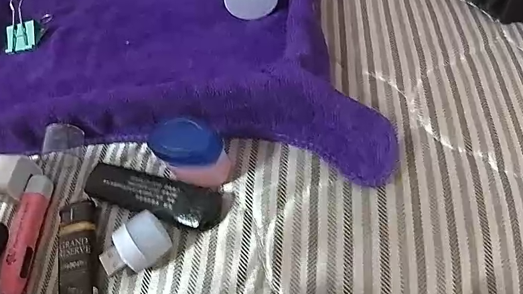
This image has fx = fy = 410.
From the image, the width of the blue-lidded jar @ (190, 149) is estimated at 4.1 centimeters.
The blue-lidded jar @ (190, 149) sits 18.1 centimeters from the camera.
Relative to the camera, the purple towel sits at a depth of 27.5 centimeters.
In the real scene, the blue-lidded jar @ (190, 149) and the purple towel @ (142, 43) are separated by 14.3 centimeters, point to point.
